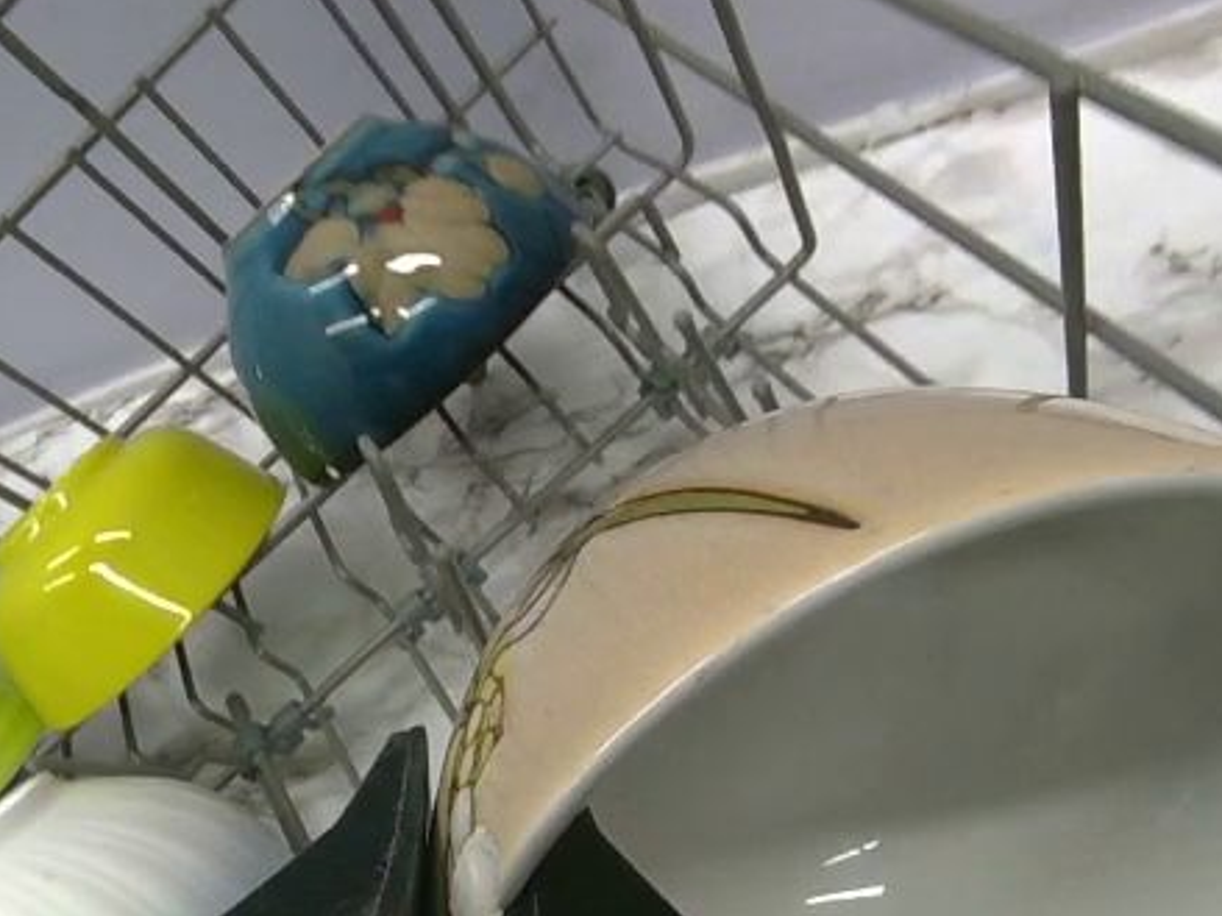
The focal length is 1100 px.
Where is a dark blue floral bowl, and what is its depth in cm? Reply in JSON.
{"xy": [424, 235], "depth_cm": 29.2}
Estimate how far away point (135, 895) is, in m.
0.26
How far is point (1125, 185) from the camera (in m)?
0.35
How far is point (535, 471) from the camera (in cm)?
41.3
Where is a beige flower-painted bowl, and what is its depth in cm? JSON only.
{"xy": [911, 677], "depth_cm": 16.2}
